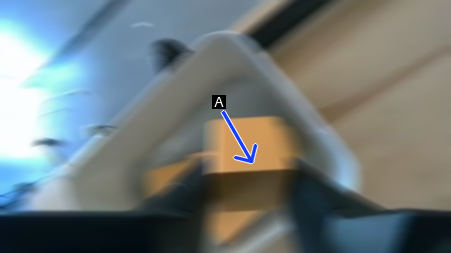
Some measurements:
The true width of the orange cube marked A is 30 mm.
